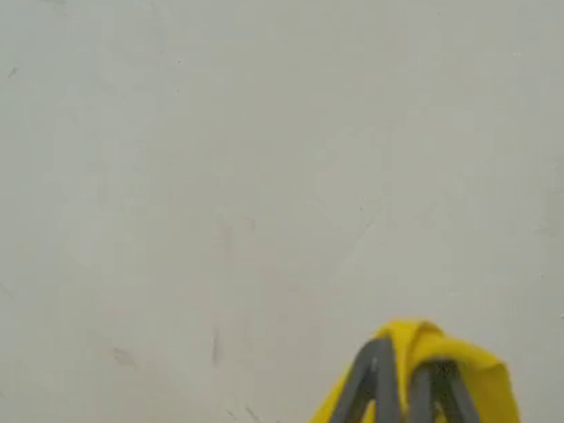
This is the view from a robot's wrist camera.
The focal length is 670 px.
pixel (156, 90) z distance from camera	392 mm
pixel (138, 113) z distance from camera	398 mm
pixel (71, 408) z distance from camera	477 mm
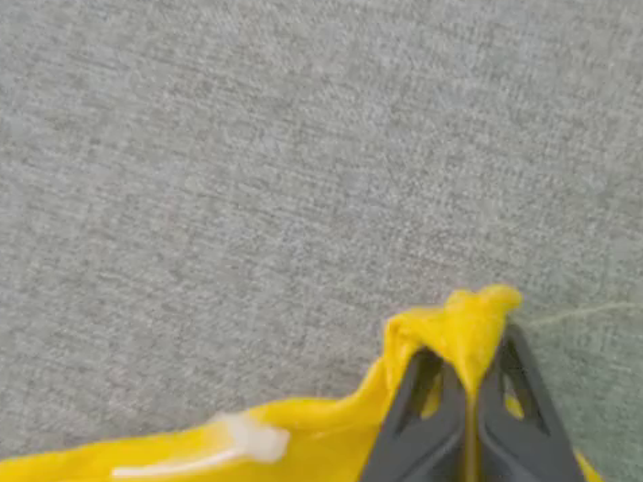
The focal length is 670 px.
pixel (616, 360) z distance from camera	101 mm
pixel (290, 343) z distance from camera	115 mm
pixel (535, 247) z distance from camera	106 mm
